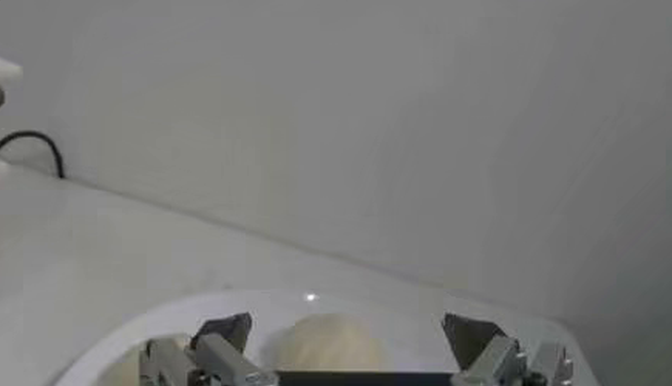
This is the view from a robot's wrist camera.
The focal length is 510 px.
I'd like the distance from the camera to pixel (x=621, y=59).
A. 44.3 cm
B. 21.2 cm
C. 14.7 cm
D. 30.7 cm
A.
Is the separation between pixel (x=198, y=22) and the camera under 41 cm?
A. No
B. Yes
A.
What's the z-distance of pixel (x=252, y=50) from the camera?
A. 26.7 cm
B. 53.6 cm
B.
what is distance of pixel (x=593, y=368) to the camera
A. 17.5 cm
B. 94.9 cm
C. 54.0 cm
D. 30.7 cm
C.
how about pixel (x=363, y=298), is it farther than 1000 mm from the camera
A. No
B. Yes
A.
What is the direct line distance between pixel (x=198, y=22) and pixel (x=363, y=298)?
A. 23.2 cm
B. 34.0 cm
B.
